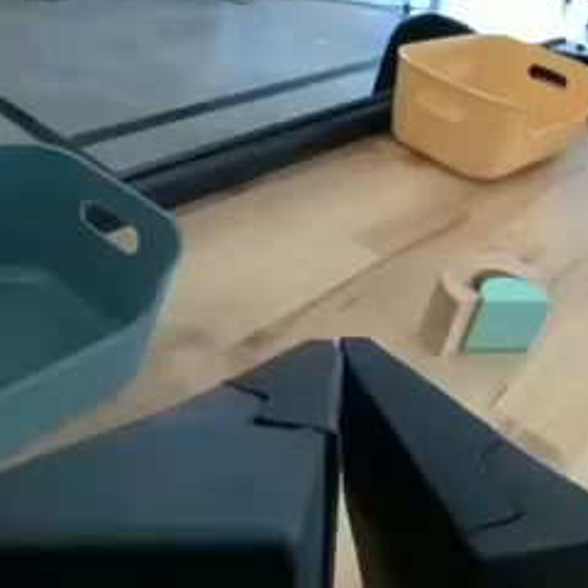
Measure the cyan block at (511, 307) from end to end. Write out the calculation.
True size ≈ 3.4 cm
Edge pixels: (500, 351), (518, 280)
Size in the image = √((518 − 500)² + (351 − 280)²) = 73 px
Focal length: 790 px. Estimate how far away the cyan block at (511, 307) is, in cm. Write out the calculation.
Depth = focal length × true size / size in the image = 790 × 3.4 / 73 = 36.8 cm
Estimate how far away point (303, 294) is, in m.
0.38
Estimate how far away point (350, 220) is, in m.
0.44
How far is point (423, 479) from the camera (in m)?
0.07
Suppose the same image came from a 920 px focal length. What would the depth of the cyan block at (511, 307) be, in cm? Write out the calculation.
Depth = focal length × true size / size in the image = 920 × 3.4 / 73 = 42.8 cm
